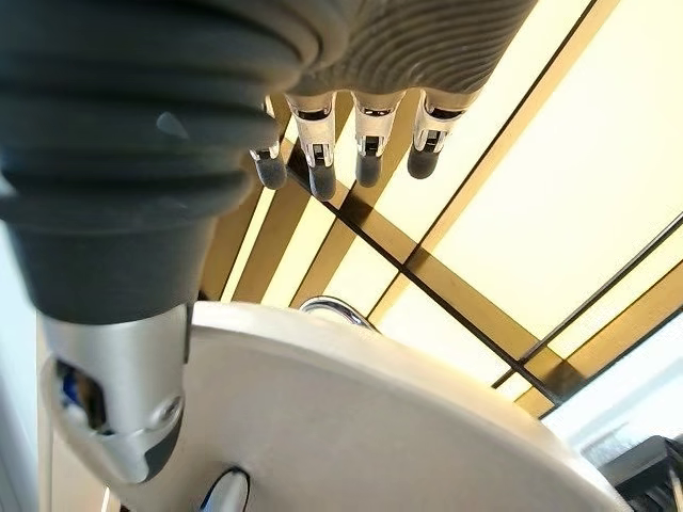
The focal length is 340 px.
Which one's nearer, the surface at [415, 36] or the surface at [412, 405]?
=> the surface at [415, 36]
Determine the distance from the surface at [415, 36] to the surface at [412, 405]. Measure in cm.
=> ~12.0 centimetres
Compared with the surface at [122, 148], is the surface at [363, 414] closer to the camera? (Y/N)
=> N
Between the surface at [393, 44] and the surface at [465, 424], which is at greater depth?
=> the surface at [465, 424]
Can you measure the surface at [197, 481] to the surface at [122, 148]? Measure in cm.
=> ~19.4 centimetres
